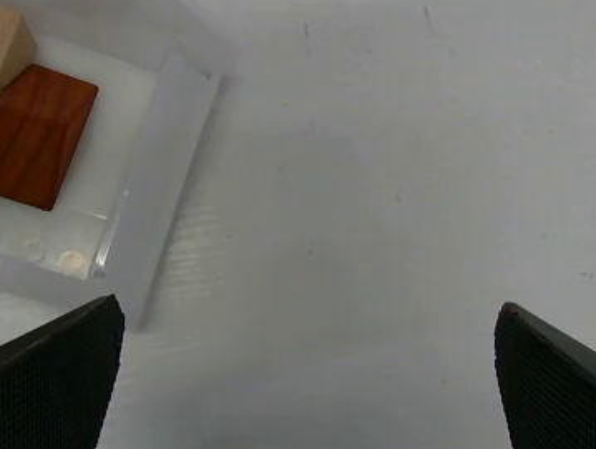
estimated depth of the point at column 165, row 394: 27.7 cm
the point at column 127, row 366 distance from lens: 27.6 cm
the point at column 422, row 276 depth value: 30.6 cm
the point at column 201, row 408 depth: 27.9 cm
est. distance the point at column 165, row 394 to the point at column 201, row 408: 1.7 cm
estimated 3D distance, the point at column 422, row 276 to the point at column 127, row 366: 13.9 cm
